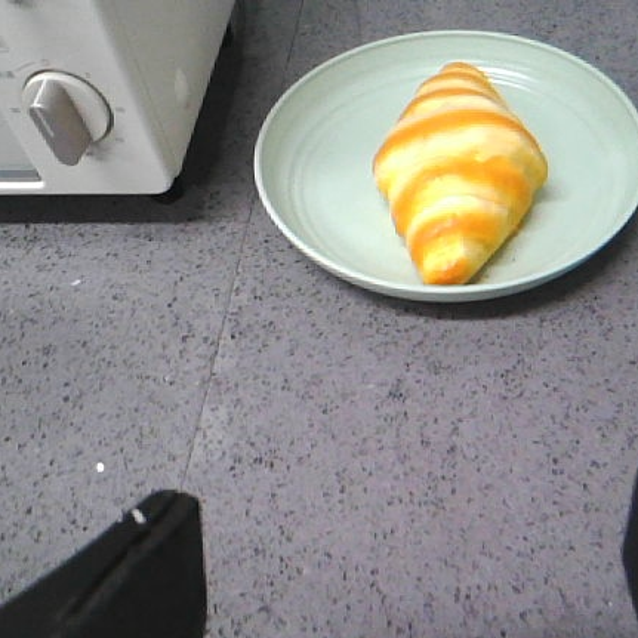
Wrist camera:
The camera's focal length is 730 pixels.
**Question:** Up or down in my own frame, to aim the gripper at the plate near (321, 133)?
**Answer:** up

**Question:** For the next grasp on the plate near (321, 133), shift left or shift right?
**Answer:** left

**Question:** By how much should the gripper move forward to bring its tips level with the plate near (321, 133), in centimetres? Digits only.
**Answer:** 32.1

